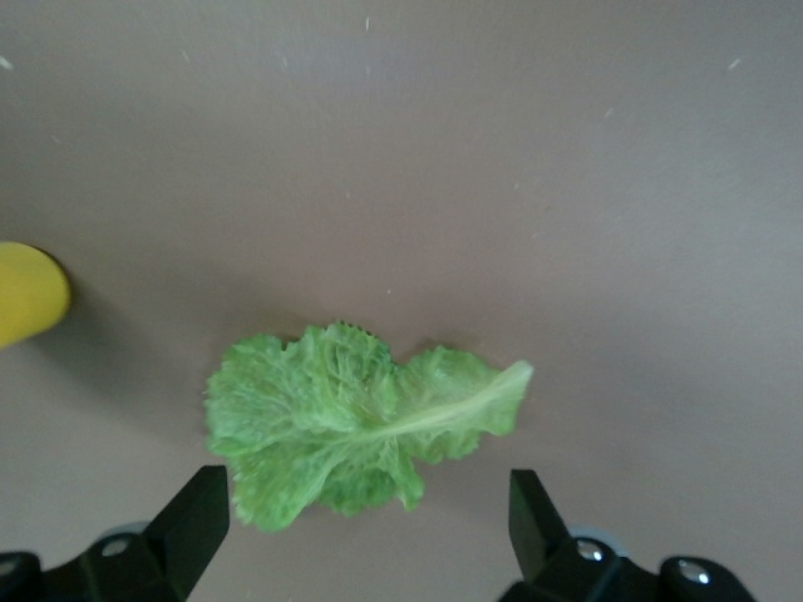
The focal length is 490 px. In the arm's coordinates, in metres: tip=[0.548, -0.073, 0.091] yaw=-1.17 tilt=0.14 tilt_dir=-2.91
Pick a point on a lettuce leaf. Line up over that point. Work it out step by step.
Lettuce leaf: pixel (353, 425)
Where the gripper would land: (385, 378)
Offset right in the picture ≈ -0.016 m
Offset up in the picture ≈ -0.023 m
Picture right, in the arm's axes = (cos(yaw), sin(yaw)) = (cos(-1.17), sin(-1.17)) = (0.390, -0.921)
Picture up, in the arm's axes = (-sin(yaw), cos(yaw)) = (0.921, 0.390)
Move = offset right * picture right + offset up * picture up = -0.016 * (0.390, -0.921) + (-0.023) * (0.921, 0.390) = (-0.027, 0.006) m
Goal = tip + move = (0.548, -0.073) + (-0.027, 0.006) = (0.521, -0.067) m
Distance to move = sqrt((-0.027)^2 + 0.006^2) = 0.028 m
Lined up to begin with (within 0.02 m)? 0.028 >= 0.02, so no
